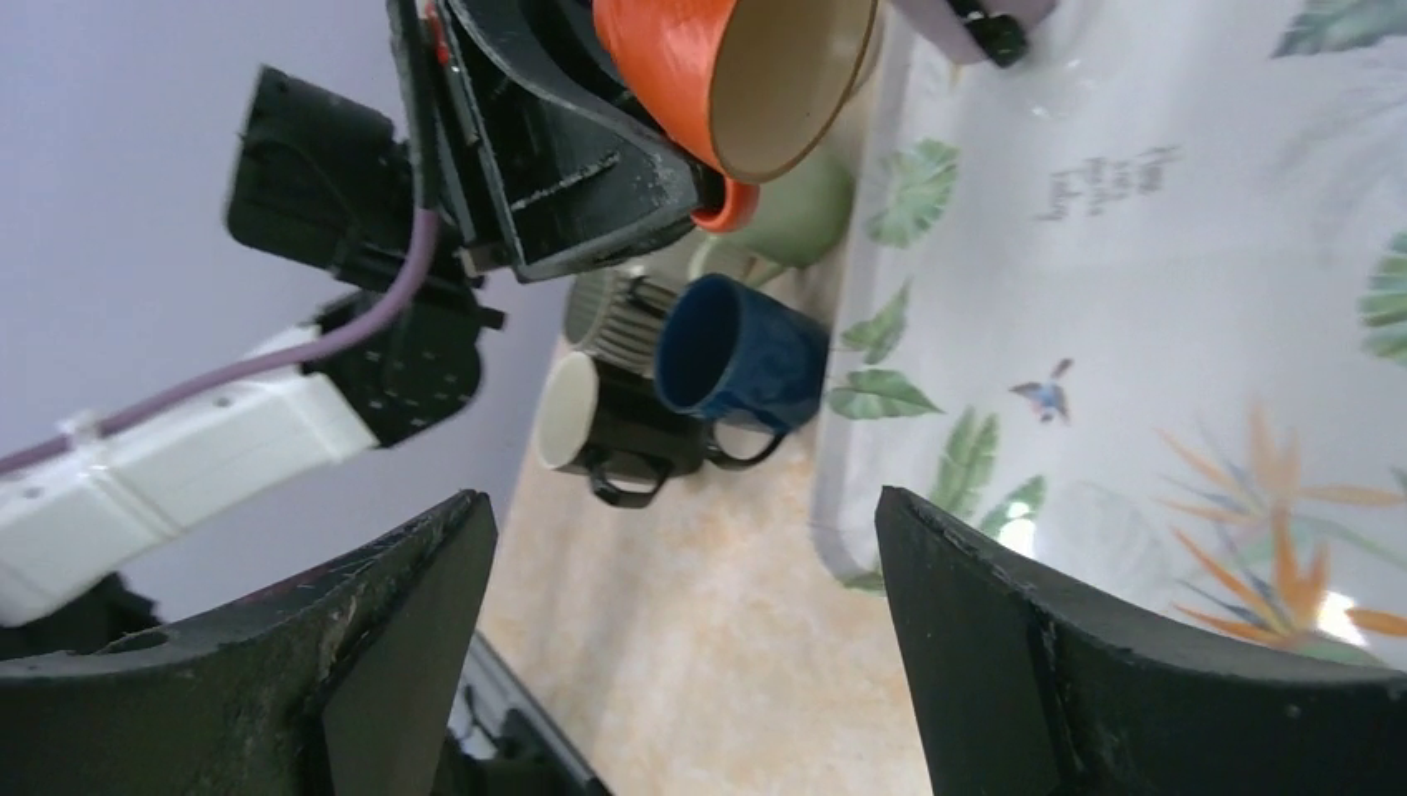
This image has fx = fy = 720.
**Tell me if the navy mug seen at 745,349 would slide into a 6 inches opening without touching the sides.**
yes

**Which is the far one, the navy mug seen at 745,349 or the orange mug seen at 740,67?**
the navy mug

